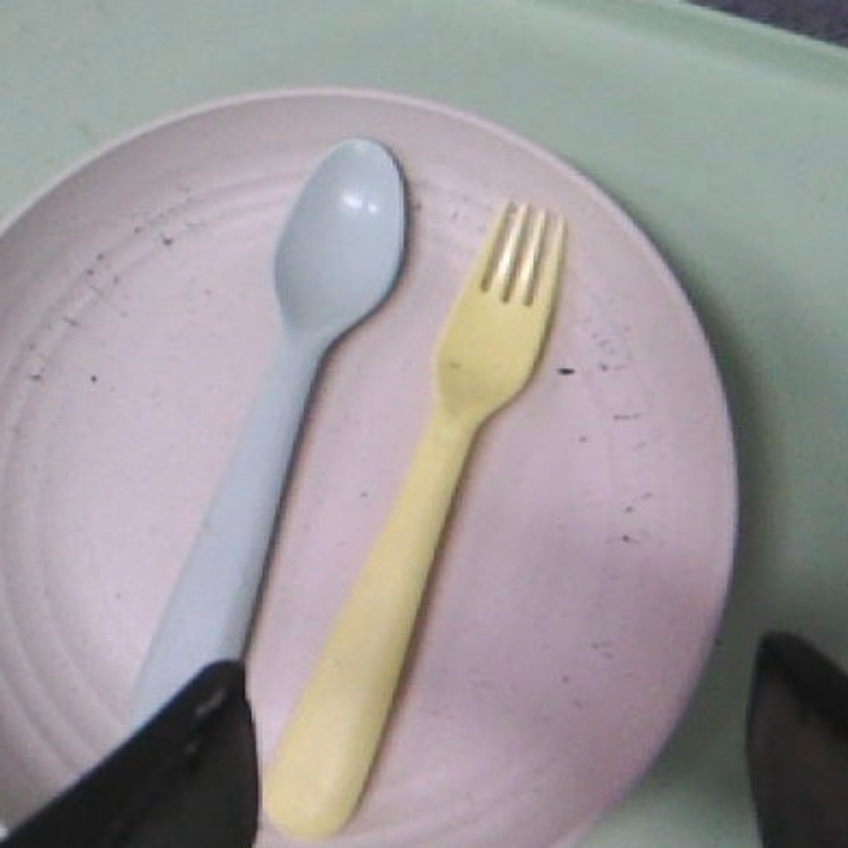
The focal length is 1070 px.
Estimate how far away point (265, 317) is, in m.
0.28
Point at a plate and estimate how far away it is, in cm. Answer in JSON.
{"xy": [608, 486], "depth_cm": 26.2}
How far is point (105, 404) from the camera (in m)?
0.27
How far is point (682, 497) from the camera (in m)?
0.25
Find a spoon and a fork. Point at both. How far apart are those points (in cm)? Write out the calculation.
Spoon: pixel (272, 421), depth ≈ 26.2 cm
Fork: pixel (424, 506), depth ≈ 25.9 cm
Offset in the image plane ≈ 4.3 cm
Depth offset = 26.2 - 25.9 = 0.3 cm
Distance = sqrt(offset in the image plane^2 + depth offset^2) = sqrt(4.3^2 + 0.3^2) = 4.3 cm
